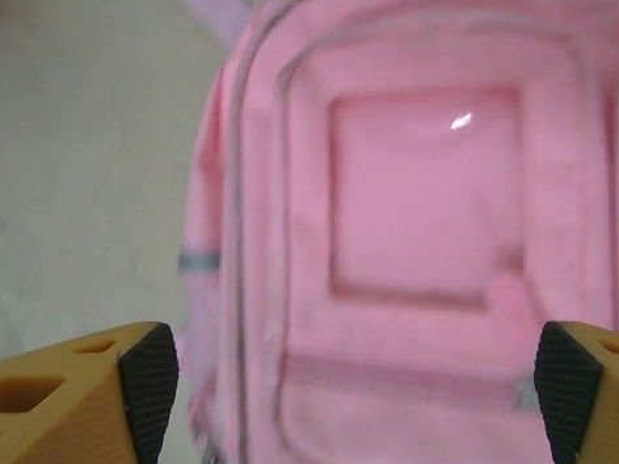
> Answer right or left: where is the grey strip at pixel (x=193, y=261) relative to the bag at pixel (x=496, y=130) in the photo?
left
> Measured from the grey strip, is the bag at pixel (x=496, y=130) up or down in the camera frame?
up
